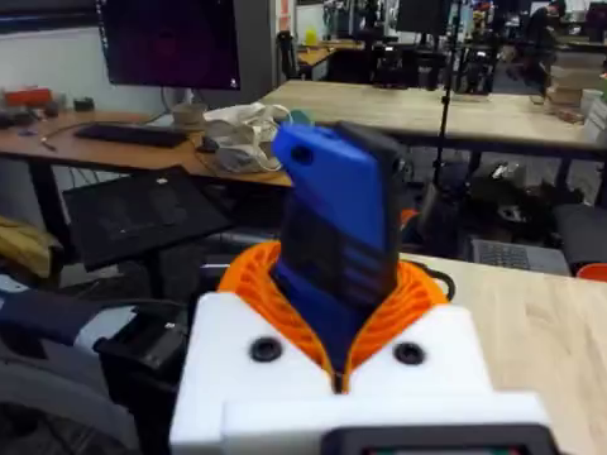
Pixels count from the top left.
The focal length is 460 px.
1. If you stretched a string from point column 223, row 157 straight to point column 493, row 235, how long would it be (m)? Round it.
1.5
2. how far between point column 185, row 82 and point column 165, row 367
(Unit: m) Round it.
1.6
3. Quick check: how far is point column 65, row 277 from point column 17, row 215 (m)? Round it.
0.3
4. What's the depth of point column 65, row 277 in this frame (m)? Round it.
2.2
